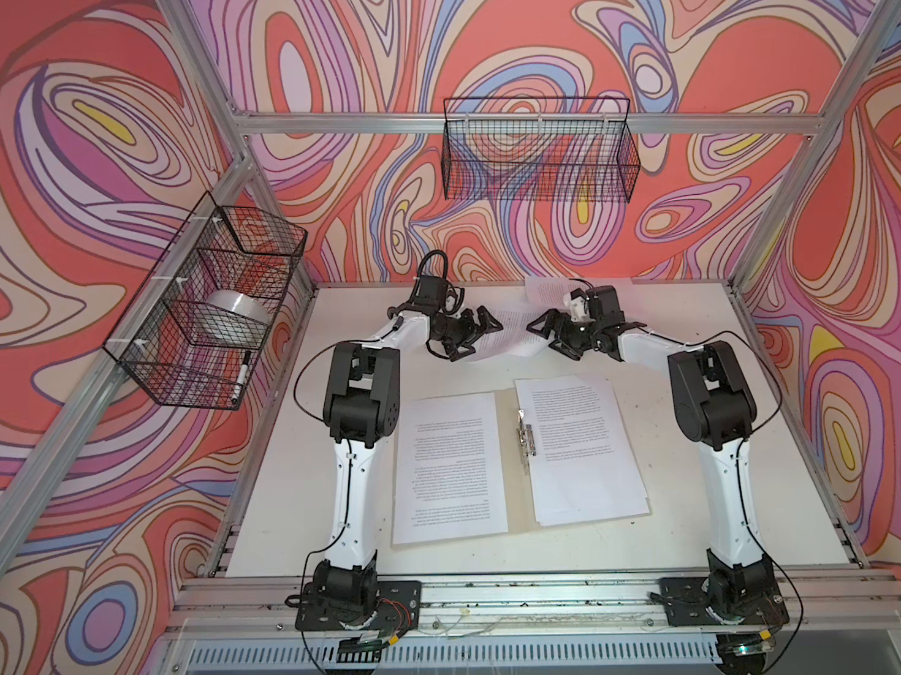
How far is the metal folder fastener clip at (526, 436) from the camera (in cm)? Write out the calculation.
Real span ≈ 11.4 cm
Endpoints: (522, 408), (529, 465)
Span in the image = √((529 − 522)² + (465 − 408)²) = 57 px
Focal length ≈ 450 px
Distance = focal length × real span / span in the image = 450 × 11.4 / 57 = 90.0 cm
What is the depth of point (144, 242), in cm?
70.2
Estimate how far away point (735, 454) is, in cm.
63.1
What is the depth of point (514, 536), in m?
0.83
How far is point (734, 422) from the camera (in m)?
0.62
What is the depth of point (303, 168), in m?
1.00
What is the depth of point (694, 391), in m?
0.62
